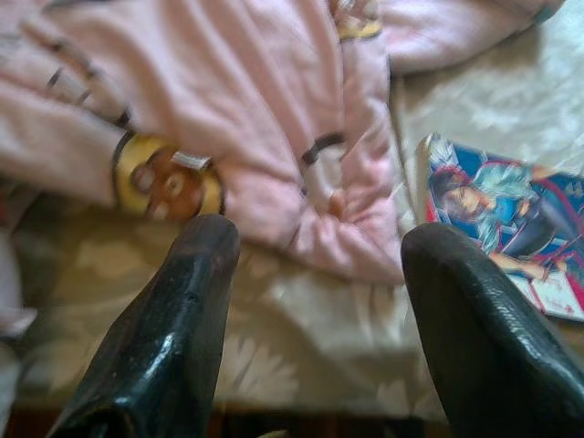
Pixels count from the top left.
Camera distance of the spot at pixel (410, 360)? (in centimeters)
Looking through the camera, the spot at pixel (410, 360) is about 29.0 cm away.
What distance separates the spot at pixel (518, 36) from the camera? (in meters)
The estimated depth of the spot at pixel (518, 36) from the camera is 0.461 m.
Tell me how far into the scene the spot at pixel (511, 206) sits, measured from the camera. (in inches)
From where the picture was taken, the spot at pixel (511, 206) is about 13.8 in away.
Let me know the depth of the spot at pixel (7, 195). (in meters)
The estimated depth of the spot at pixel (7, 195) from the camera is 0.216 m.
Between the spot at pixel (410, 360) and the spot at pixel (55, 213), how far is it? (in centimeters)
Straight-line distance, the spot at pixel (55, 213) to the spot at pixel (410, 360): 28.4 cm.
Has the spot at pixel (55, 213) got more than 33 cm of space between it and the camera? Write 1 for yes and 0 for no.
0
